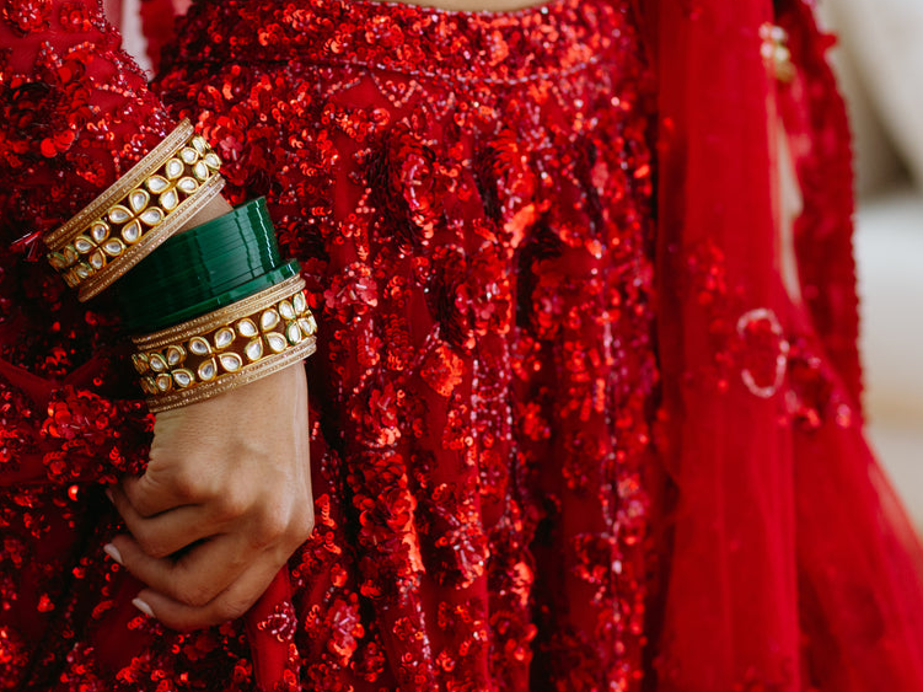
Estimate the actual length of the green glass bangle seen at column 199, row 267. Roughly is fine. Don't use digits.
sixty-two millimetres

